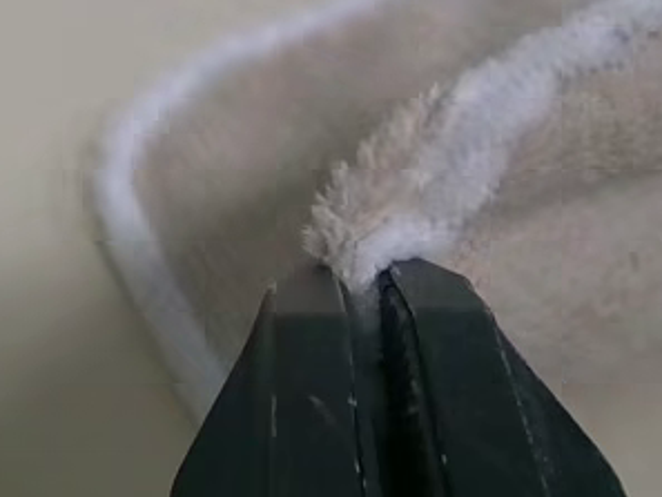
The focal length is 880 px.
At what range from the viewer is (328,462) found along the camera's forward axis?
0.065 meters

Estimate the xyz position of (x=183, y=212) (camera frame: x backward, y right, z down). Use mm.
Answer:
(-196, -33, -8)

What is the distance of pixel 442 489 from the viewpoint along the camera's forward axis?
0.065m

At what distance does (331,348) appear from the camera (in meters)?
0.075

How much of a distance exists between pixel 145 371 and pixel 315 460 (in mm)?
118

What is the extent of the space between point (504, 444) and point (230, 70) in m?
0.164

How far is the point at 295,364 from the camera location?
0.074 m

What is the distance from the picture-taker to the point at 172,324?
0.181m

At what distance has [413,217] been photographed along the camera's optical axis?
0.097 meters

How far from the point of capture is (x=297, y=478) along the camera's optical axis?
64 mm

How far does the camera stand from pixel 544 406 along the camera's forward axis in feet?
0.236

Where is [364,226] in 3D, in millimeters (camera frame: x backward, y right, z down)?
(-94, 3, -2)

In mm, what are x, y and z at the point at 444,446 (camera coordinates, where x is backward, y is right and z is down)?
(-67, 8, 15)

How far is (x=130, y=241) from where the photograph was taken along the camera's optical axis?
0.194 metres
